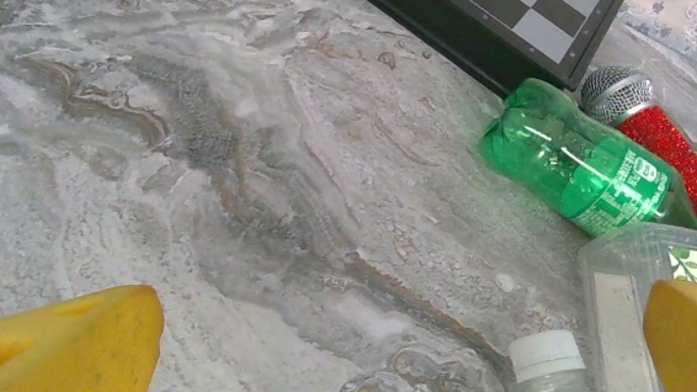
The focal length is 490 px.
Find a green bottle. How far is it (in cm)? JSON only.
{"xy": [605, 183], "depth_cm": 26.7}
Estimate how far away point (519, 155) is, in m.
0.28
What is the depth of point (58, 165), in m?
0.23
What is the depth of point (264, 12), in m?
0.33
